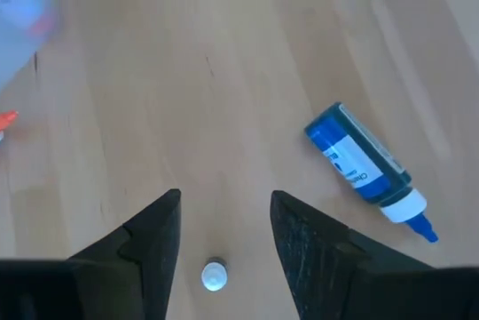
To move the view from the white cap at (214, 274) over to the blue-labelled bottle at (364, 163), should the camera pan left or right?
[a] right
[b] left
[a] right

Suppose an object were set at the exact midpoint of the white cap at (214, 274) and the blue-labelled bottle at (364, 163). Would it show up left of the white cap at (214, 274) in the image?
[a] no
[b] yes
[a] no

Which would be harder to squeeze onto a nearly full shelf, the blue-labelled bottle at (364, 163) or the white cap at (214, 274)?
[a] the blue-labelled bottle
[b] the white cap
[a] the blue-labelled bottle

